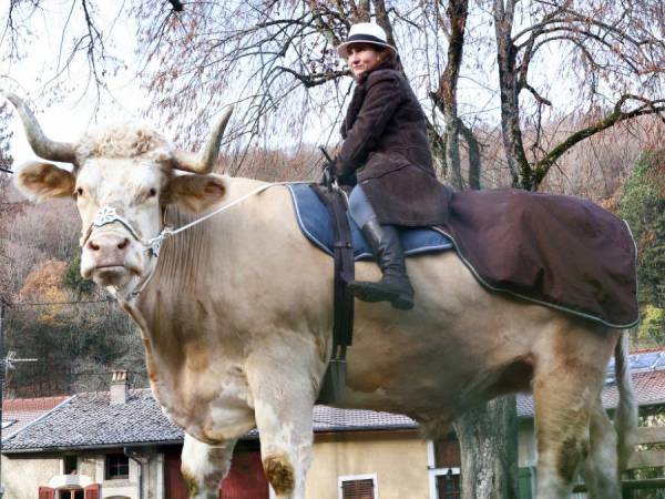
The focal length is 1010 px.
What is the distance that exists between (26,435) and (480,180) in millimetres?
33101

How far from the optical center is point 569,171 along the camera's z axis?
15.1 metres

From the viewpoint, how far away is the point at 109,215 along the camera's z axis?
5.11 m

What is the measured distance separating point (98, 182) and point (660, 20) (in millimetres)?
9644

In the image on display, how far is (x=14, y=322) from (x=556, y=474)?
69944mm

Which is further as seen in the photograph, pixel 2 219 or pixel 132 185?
pixel 2 219

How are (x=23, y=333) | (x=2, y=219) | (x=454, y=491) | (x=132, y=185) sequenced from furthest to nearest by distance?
(x=23, y=333) > (x=454, y=491) > (x=2, y=219) > (x=132, y=185)

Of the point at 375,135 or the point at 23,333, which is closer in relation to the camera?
the point at 375,135

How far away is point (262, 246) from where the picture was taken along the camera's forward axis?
5.70m

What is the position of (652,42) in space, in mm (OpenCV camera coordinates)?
(4052, -2619, 12844)

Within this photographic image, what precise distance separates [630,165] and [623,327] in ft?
27.6

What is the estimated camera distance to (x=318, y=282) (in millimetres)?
5637

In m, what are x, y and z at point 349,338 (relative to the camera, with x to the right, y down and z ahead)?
(0.10, 0.50, 5.70)

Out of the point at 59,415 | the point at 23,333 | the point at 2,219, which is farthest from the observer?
the point at 23,333

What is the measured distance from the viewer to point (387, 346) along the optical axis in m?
5.84

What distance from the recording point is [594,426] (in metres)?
6.64

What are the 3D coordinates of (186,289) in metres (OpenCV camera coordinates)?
(-0.81, 0.23, 5.67)

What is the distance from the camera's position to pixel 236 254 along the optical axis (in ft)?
18.7

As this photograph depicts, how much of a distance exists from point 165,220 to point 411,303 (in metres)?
1.46

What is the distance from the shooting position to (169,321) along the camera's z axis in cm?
565

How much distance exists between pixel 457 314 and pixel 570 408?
89cm

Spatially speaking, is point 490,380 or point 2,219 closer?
point 490,380

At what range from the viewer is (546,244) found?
613 cm
